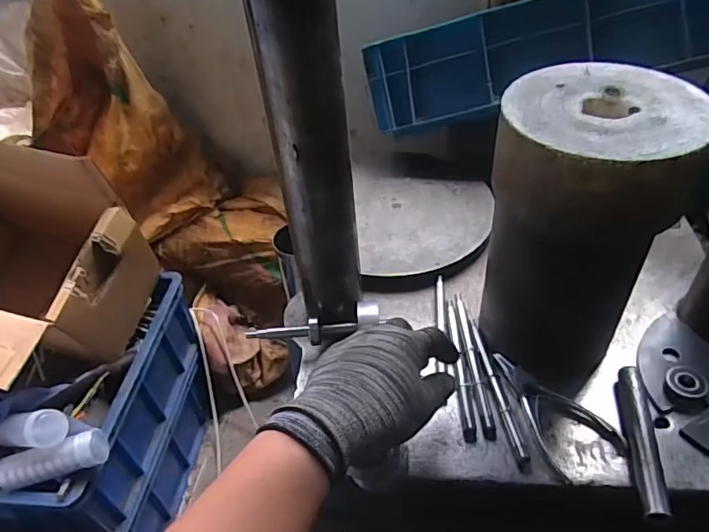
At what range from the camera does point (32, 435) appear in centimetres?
62.4

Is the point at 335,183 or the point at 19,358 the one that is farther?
the point at 19,358

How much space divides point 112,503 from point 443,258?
1.832 feet

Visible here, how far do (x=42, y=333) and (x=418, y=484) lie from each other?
564mm

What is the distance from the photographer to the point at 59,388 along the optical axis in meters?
0.718

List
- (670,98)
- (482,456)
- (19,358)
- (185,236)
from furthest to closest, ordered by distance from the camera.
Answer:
(185,236) > (19,358) > (482,456) > (670,98)

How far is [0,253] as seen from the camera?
2.918ft

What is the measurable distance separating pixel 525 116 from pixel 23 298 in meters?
0.884

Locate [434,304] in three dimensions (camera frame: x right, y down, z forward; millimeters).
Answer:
(91, 44, 609)

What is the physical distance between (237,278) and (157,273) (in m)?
0.171

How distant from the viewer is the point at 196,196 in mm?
1072

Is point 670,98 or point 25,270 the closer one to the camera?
point 670,98

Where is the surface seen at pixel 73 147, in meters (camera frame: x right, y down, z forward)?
(-0.525, -0.220, 1.015)

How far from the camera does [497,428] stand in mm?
484

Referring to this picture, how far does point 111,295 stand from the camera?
774mm

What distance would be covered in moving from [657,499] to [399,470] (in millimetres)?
204

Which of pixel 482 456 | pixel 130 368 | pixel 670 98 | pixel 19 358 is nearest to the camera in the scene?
pixel 670 98

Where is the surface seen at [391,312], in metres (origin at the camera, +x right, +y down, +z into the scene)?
(0.042, 0.053, 0.598)

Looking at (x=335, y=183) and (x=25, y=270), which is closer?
(x=335, y=183)

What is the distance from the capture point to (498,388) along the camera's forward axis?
0.507 m

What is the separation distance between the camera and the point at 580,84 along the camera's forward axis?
422 mm

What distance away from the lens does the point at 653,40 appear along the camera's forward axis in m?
0.650

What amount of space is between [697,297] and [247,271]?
720 millimetres
